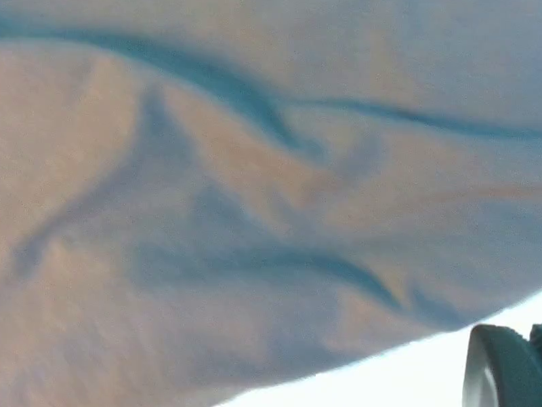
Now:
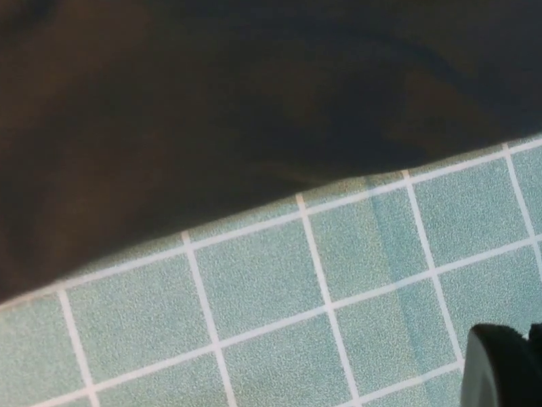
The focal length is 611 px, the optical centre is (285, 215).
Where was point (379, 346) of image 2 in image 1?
out of view
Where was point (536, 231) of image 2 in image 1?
hidden
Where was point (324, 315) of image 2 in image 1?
out of view
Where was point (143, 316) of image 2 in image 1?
out of view
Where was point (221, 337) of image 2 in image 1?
out of view
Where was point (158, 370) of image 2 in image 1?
out of view
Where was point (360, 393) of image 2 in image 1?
out of view
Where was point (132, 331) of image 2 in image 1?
out of view
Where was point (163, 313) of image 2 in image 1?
out of view
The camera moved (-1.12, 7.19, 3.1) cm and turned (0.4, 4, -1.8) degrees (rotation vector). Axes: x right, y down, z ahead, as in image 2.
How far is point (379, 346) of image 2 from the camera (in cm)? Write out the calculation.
Same point in image 1: out of view, so can't triangulate
Estimated depth ≈ 25.4 cm
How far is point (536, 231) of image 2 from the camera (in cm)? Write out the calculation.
Same point in image 1: hidden, so can't triangulate
Estimated depth ≈ 27.3 cm
